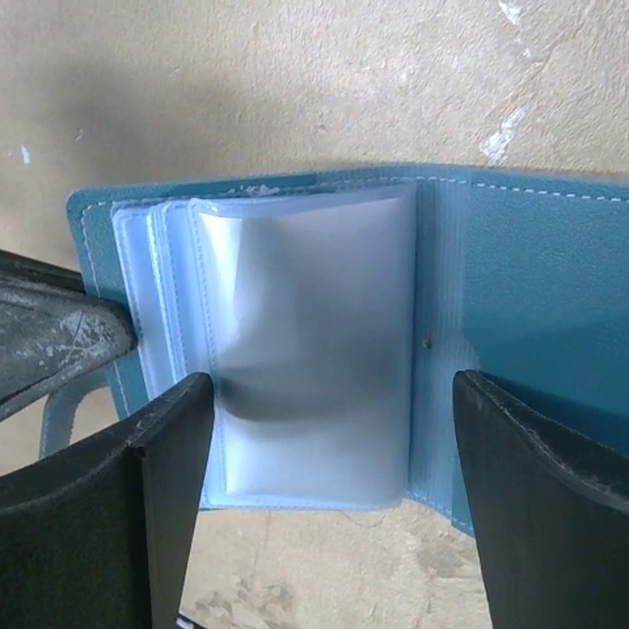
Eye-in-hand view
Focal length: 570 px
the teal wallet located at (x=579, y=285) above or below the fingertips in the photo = above
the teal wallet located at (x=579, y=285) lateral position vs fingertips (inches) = 2.1 to the right
